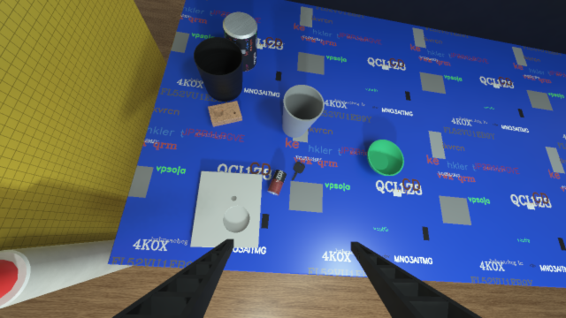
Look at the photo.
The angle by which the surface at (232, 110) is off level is 1 degree.
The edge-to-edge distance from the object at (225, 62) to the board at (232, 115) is 14 millimetres.
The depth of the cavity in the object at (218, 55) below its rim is 98 millimetres.
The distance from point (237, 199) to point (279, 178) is 96 millimetres.
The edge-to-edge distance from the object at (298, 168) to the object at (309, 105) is 60 millimetres.
